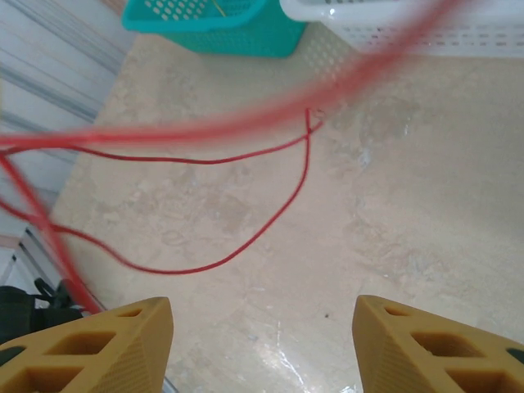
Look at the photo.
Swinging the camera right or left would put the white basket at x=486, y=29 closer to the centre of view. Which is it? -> right
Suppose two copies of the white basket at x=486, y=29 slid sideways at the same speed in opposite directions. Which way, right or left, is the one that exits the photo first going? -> right
